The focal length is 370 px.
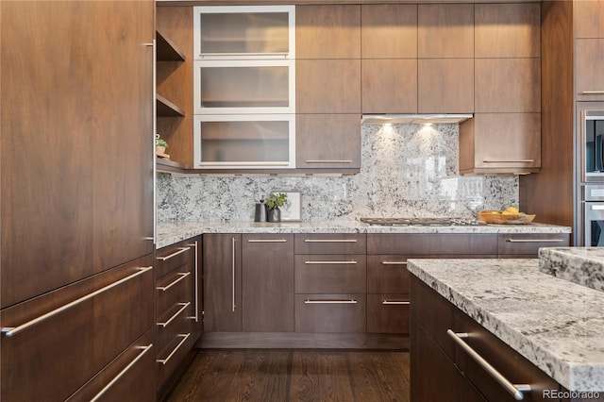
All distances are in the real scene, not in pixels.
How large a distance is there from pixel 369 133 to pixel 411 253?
116cm

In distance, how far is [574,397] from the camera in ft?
1.76

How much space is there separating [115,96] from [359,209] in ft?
7.44

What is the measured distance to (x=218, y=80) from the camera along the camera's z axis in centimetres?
288

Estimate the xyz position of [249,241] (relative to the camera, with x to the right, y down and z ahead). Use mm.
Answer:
(-372, 285, 2619)

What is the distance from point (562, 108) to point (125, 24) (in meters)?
2.85

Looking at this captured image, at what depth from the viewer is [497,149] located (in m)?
2.89

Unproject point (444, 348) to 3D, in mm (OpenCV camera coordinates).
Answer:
(405, 421, 1051)

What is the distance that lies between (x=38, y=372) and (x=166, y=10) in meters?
2.74

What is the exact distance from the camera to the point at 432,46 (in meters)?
2.87

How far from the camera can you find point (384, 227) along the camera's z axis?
2.59 metres

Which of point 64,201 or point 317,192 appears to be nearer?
point 64,201

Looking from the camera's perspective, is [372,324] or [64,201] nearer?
[64,201]

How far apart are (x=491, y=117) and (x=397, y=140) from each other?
736mm

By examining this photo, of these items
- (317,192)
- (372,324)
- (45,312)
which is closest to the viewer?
(45,312)

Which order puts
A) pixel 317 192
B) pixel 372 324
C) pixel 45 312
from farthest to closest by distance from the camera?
pixel 317 192 > pixel 372 324 > pixel 45 312

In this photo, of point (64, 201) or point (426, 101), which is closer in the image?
point (64, 201)

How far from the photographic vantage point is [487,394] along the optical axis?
0.78m

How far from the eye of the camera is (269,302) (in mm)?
2609

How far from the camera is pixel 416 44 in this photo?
9.41 ft

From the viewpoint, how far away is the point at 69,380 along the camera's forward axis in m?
1.05

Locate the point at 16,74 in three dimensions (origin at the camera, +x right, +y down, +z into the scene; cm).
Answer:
(-66, -29, 85)

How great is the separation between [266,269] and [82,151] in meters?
1.68
